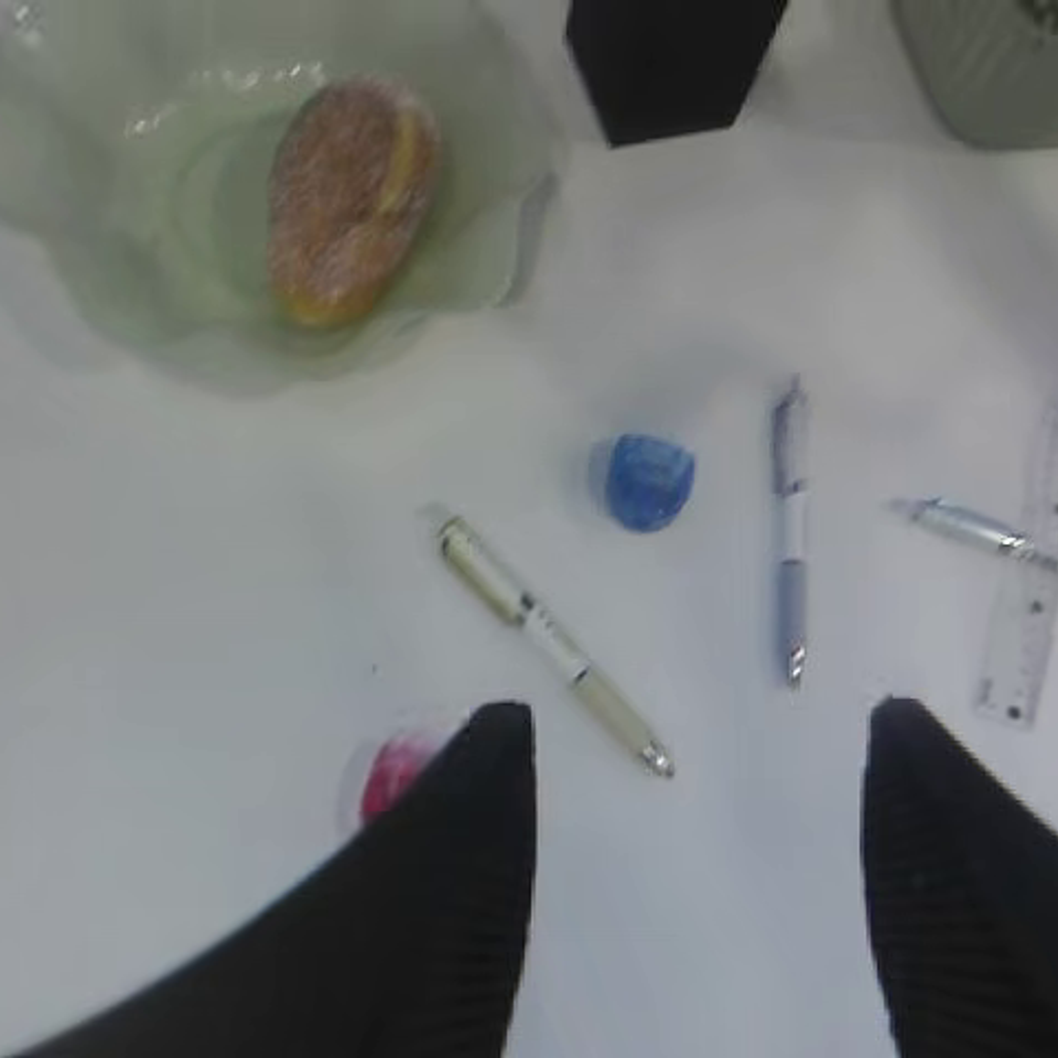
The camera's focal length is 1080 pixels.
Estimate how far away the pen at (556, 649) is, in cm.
44.2
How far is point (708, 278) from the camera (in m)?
0.531
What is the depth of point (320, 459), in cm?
45.2
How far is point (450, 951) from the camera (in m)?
0.081
